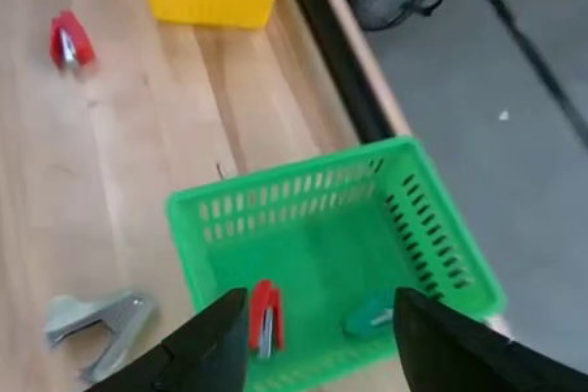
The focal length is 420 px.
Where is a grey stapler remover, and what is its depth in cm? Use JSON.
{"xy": [94, 316], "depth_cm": 22.5}
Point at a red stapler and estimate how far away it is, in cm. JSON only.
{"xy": [263, 318], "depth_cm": 23.8}
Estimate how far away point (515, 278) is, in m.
1.237
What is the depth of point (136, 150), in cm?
29.1
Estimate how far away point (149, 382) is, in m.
0.061
